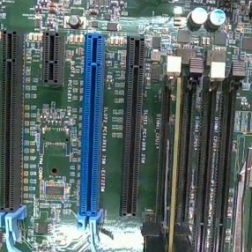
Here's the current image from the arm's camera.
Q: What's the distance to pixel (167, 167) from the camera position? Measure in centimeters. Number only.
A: 17.9
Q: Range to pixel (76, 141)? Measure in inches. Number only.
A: 7.2
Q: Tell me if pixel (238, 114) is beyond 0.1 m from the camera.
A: yes
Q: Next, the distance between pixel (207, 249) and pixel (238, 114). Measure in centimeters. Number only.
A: 7.3
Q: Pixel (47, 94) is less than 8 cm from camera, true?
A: no
